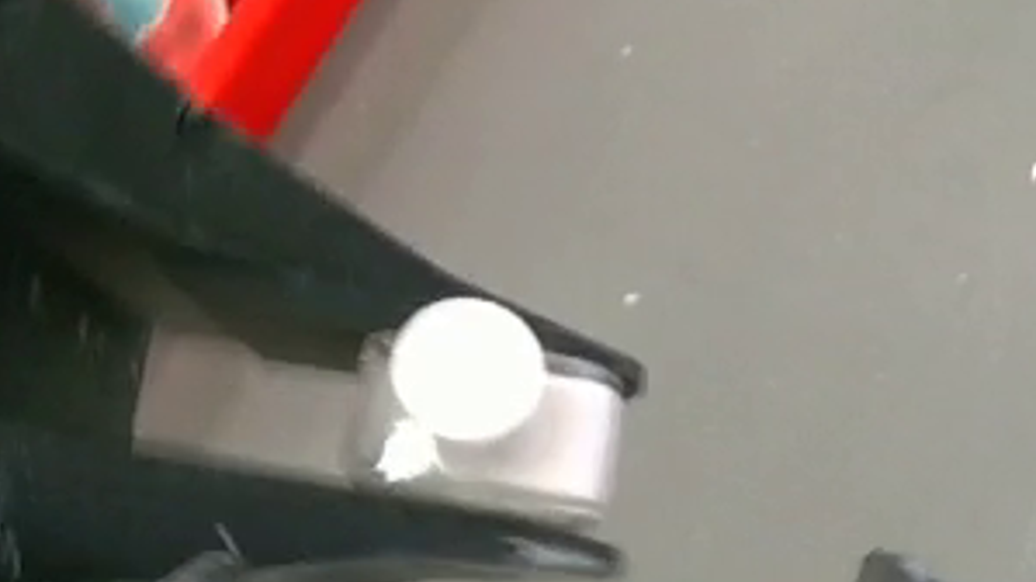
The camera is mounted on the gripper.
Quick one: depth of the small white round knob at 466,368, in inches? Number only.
6
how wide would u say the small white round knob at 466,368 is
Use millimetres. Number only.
17
